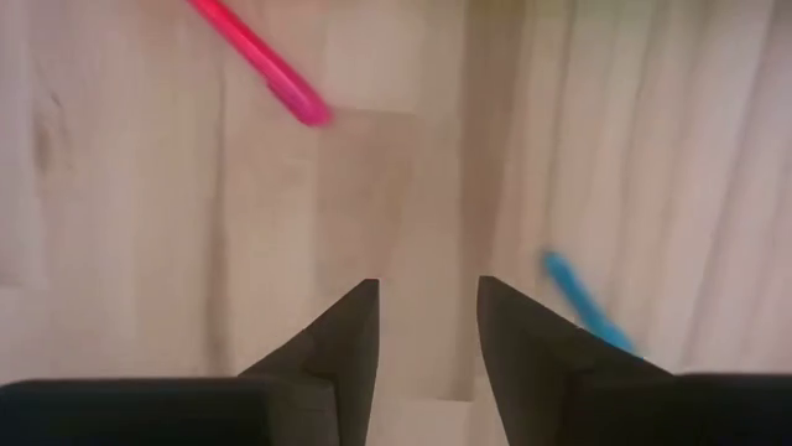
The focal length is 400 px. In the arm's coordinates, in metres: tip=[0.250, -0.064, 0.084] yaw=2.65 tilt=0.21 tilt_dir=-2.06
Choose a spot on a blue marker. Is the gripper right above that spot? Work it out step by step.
Blue marker: at (582, 304)
Going straight down, the gripper lands at: (413, 233)
Error right in the picture ≈ 0.091 m
Error up in the picture ≈ -0.038 m
Picture right, in the arm's axes = (cos(yaw), sin(yaw)) = (cos(2.65), sin(2.65)) = (-0.882, 0.472)
Picture up, in the arm's axes = (-sin(yaw), cos(yaw)) = (-0.472, -0.882)
Move = error right × picture right + error up × picture up = 0.091 × (-0.882, 0.472) + (-0.038) × (-0.472, -0.882) = (-0.062, 0.076) m
Target = tip + move = (0.250, -0.064) + (-0.062, 0.076) = (0.188, 0.012) m
Length of the move = √((-0.062)² + 0.076²) = 0.098 m
Lined up (within 0.02 m)? 0.098 ≥ 0.02, so no
